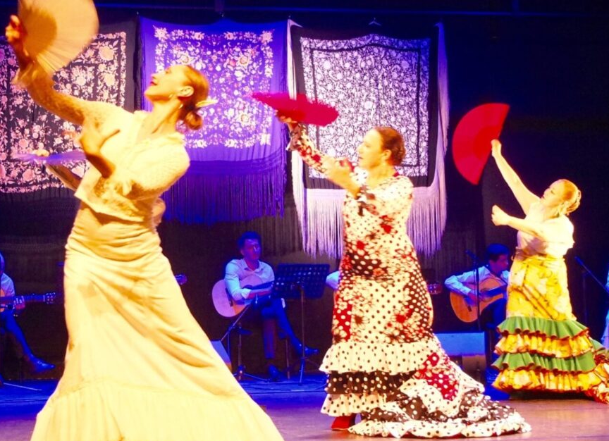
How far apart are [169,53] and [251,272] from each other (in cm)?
229

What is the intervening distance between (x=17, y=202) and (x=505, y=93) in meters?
5.15

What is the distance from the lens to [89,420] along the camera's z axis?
3.41 meters

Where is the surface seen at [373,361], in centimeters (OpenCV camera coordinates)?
(36, 74, 506)

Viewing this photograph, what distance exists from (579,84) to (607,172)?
1.00 m

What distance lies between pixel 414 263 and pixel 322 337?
197 inches

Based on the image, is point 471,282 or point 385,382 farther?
point 471,282

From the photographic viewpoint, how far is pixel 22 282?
9.31 meters

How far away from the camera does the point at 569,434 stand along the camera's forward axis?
198 inches

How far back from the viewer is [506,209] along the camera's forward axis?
1030 cm

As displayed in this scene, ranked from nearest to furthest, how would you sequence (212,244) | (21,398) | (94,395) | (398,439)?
(94,395) < (398,439) < (21,398) < (212,244)

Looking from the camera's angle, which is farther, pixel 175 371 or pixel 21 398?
pixel 21 398

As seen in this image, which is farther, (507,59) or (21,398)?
(507,59)

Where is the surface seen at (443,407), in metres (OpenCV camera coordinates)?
(0.72, 0.96, 4.99)

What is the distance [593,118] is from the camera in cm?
1040

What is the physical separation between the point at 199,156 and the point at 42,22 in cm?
490

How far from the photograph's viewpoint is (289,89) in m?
8.36

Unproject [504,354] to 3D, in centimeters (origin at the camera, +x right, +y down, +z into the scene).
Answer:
(143, 96, 691)

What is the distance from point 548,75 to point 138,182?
7.62m

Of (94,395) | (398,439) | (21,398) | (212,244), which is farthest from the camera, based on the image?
(212,244)

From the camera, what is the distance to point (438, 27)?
878 centimetres

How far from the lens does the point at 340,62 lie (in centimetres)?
853

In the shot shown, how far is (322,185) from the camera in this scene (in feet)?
28.3
